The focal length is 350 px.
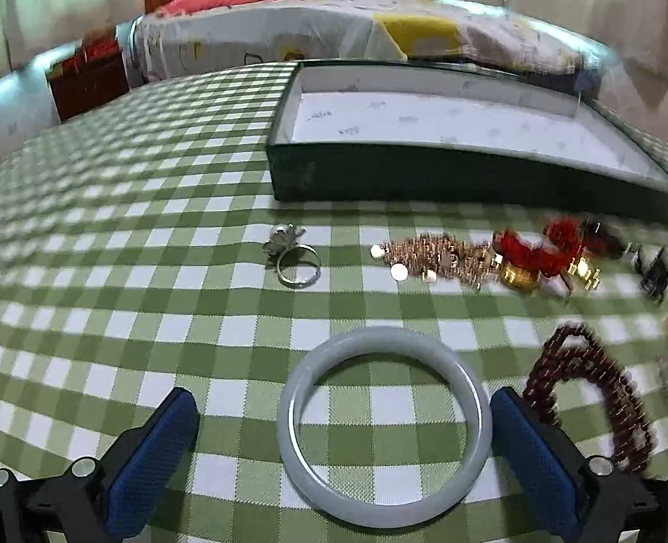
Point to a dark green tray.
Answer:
(459, 178)

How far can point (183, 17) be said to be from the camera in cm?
114.8

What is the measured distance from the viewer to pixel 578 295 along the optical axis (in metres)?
0.145

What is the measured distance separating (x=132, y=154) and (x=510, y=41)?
1.008m

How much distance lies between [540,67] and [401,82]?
89.5cm

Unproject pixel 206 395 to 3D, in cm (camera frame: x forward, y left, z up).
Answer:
(11.5, 4.6, -4.3)

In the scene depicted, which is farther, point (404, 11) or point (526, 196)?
point (404, 11)

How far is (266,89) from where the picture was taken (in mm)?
350

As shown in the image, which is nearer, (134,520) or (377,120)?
(134,520)

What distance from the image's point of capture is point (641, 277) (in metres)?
0.152

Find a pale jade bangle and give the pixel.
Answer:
[300,469]

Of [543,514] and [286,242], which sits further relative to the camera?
[286,242]

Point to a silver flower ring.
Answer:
[296,259]

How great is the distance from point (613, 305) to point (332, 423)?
0.494 ft

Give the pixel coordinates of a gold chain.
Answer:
[431, 256]

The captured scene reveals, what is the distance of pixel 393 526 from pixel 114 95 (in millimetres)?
2232

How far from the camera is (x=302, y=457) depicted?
0.096 m

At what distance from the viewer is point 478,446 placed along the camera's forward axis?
95mm

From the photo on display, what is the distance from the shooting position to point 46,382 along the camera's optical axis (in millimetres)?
113

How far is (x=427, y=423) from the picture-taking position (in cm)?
10.7

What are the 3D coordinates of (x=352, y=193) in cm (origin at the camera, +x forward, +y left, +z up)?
(18.9, -1.0, 4.2)
